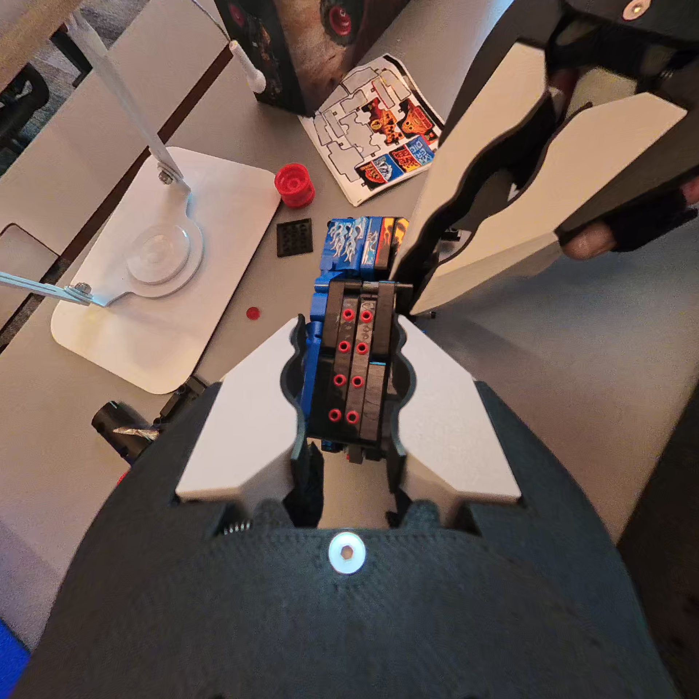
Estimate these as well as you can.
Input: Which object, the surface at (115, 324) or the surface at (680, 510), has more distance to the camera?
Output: The surface at (115, 324).
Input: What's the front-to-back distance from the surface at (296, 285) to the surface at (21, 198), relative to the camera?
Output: 0.083 m.
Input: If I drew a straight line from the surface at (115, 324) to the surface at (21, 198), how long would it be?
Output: 0.228 m.
